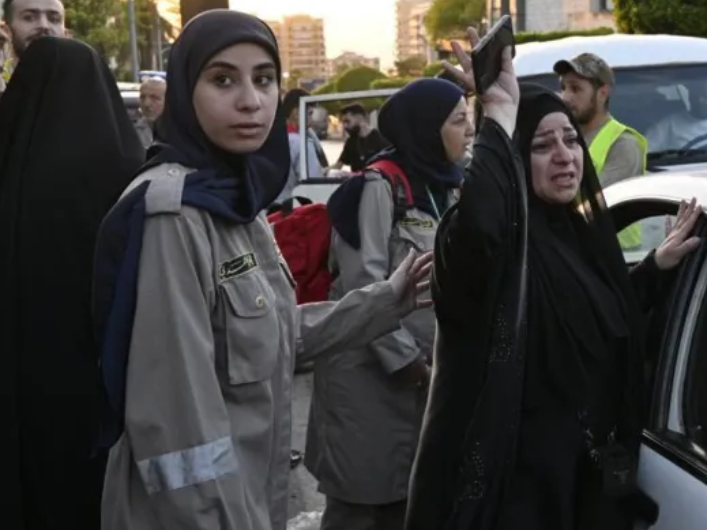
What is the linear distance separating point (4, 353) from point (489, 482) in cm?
150

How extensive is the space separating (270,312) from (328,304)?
608mm

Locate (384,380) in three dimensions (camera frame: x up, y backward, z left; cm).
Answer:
(-41, -418, -11)

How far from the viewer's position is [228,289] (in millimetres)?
2523

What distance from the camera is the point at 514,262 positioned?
2.69 meters

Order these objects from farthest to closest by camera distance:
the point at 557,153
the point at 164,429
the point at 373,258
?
the point at 373,258
the point at 557,153
the point at 164,429

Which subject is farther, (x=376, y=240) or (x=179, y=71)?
(x=376, y=240)

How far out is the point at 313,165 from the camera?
11017mm

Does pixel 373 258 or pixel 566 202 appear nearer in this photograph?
pixel 566 202

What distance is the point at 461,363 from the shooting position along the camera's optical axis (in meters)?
2.78

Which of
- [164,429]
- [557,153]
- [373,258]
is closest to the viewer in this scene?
[164,429]

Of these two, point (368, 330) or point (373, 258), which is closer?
point (368, 330)

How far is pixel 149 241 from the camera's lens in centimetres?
244

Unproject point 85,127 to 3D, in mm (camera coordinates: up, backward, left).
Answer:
(389, -3400, 757)

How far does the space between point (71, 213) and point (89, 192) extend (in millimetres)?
77

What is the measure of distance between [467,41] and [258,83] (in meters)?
0.53

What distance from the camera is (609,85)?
19.0 ft

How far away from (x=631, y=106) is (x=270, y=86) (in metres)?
4.63

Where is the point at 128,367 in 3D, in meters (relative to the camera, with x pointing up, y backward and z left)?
(-0.20, -2.41, 0.45)

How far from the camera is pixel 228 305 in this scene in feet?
8.27

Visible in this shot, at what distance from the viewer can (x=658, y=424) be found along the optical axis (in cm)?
282

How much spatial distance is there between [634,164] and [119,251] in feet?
12.1

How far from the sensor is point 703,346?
114 inches
